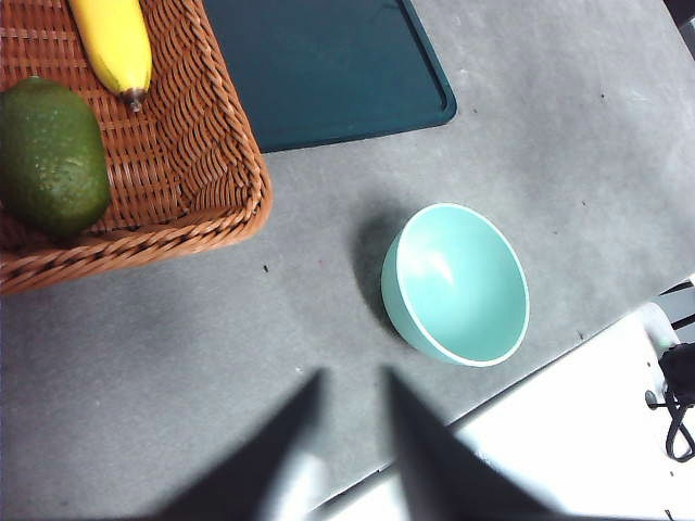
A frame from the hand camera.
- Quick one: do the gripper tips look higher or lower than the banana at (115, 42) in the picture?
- In the picture, the gripper tips appear lower than the banana at (115, 42).
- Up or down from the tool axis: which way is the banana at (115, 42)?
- It's up.
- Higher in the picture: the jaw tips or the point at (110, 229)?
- In the picture, the point at (110, 229) appears higher than the jaw tips.
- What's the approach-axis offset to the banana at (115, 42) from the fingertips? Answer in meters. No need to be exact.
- Still 0.21 m.
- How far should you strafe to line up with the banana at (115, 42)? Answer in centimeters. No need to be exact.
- Approximately 14 cm to the left.
